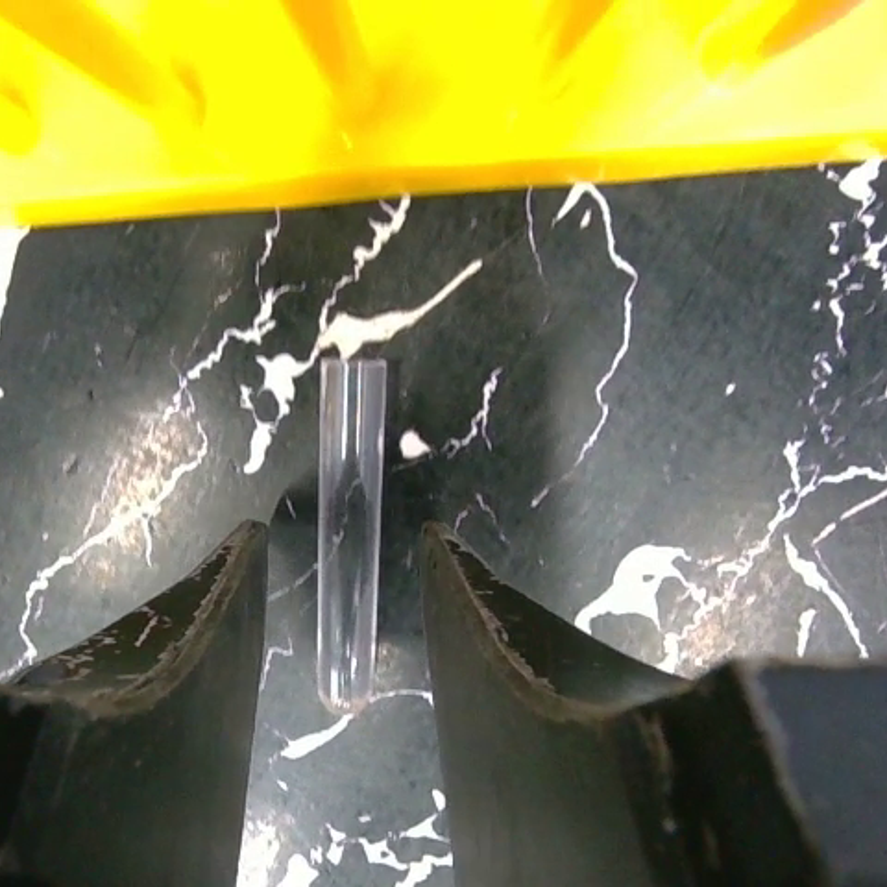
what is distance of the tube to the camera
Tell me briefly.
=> I'd estimate 15.0 cm.
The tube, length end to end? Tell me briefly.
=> My estimate is 7.9 cm.
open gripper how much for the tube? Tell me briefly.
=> Close to 1.3 cm.
